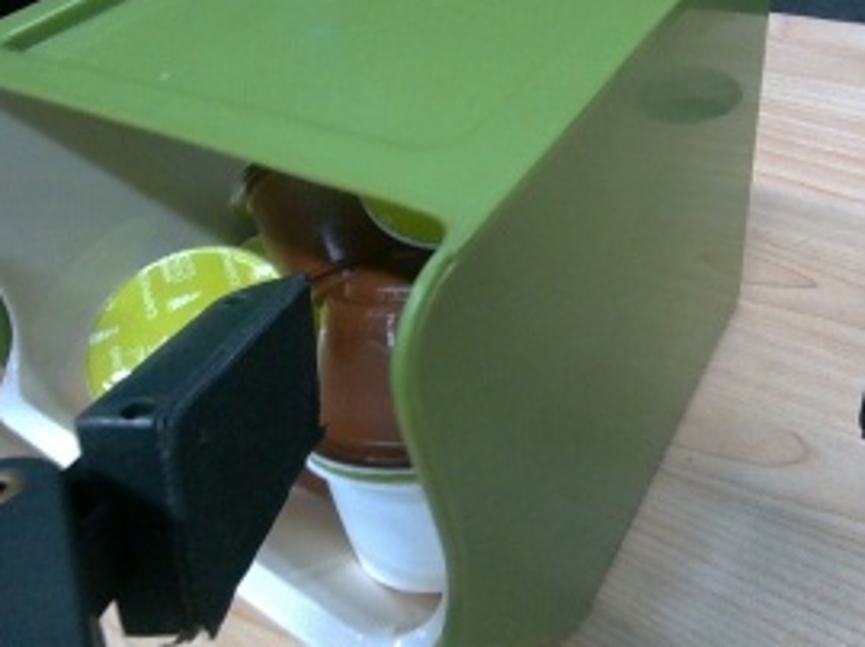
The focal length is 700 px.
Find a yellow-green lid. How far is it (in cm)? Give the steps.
Location: (164, 312)
Edges: (89, 354), (243, 250)
Apparent size = √((243 - 89)² + (354 - 250)²) = 186 px
True size ≈ 4.5 cm
Depth = focal length × true size / apparent size = 700 × 4.5 / 186 = 16.9 cm
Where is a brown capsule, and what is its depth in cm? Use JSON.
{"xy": [357, 366], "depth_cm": 12.8}
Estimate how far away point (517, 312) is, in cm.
9.0
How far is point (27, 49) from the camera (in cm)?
14.3
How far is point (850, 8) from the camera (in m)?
1.584
